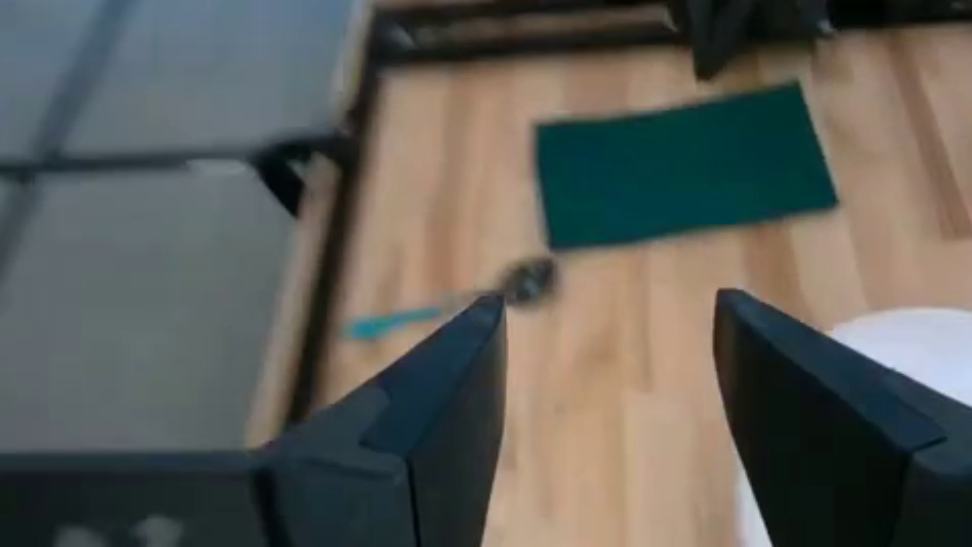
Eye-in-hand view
Right now, the dark green napkin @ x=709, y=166 is 450 mm from the gripper tips.
